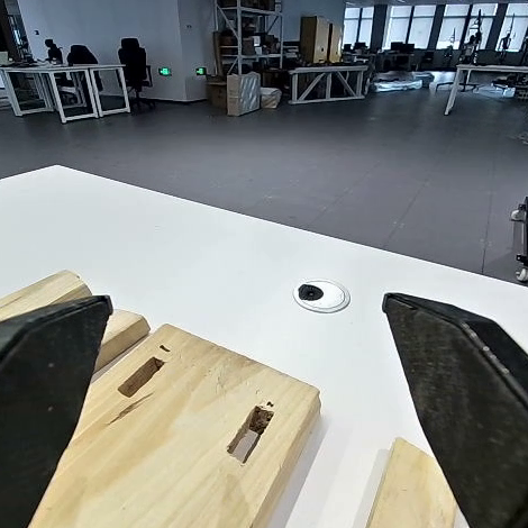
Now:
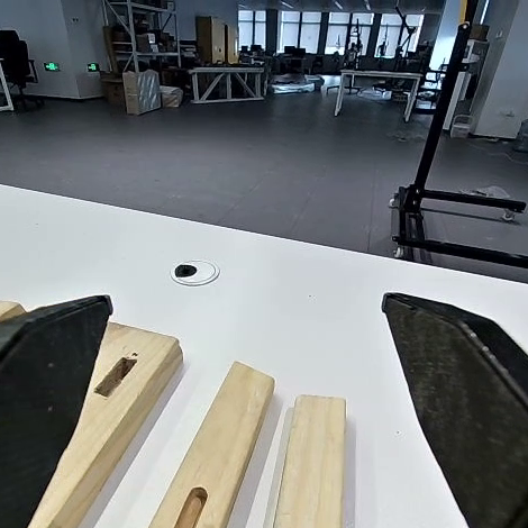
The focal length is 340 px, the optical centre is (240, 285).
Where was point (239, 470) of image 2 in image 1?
out of view
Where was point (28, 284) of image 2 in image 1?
[147, 293]
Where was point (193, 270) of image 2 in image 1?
[319, 292]
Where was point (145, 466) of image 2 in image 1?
out of view
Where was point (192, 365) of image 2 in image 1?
[332, 425]
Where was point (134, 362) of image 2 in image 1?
[270, 415]
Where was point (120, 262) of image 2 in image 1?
[237, 276]
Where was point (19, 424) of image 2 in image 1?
on the gripper
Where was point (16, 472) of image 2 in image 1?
on the gripper
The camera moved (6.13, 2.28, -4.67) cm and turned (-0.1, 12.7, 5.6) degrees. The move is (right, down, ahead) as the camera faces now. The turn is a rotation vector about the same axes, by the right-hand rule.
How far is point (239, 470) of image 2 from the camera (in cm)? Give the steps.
Match in image 1: out of view, so can't triangulate
Depth ≈ 20.2 cm
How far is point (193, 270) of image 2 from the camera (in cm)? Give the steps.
Match in image 1: (319, 292)
Lens distortion: small
Without the rotation = (319, 292) rotated by (0.1, -12.7, -5.6) degrees = (243, 287)
Parallax in x = 243 - 193 = 50 px
Pixels from centre = 243 - 240 = 3 px
Depth = (focal length * move right - pixels from centre * move ahead) / parallax = (340 * 6.13 - 3 * (-4.67)) / 50 = (2084.2 - (-14.01)) / 50 = 2098.21 / 50 = 42.0 cm
